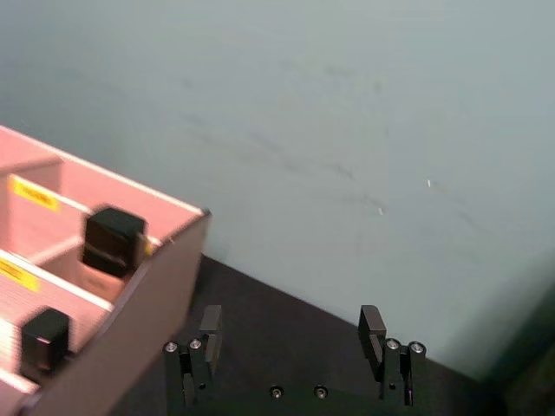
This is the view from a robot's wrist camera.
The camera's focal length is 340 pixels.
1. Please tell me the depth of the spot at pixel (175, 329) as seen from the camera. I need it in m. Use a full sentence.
The spot at pixel (175, 329) is at a depth of 0.349 metres.
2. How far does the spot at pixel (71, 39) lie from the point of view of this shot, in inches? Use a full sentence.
In camera coordinates, the spot at pixel (71, 39) has a depth of 18.4 inches.
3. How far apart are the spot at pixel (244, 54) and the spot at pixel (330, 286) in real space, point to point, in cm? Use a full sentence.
The segment joining the spot at pixel (244, 54) and the spot at pixel (330, 286) has a length of 32.5 centimetres.
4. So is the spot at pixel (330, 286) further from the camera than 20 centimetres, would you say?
yes
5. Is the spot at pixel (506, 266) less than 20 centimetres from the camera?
no
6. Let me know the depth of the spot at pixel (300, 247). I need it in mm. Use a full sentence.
The distance between the lens and the spot at pixel (300, 247) is 473 millimetres.
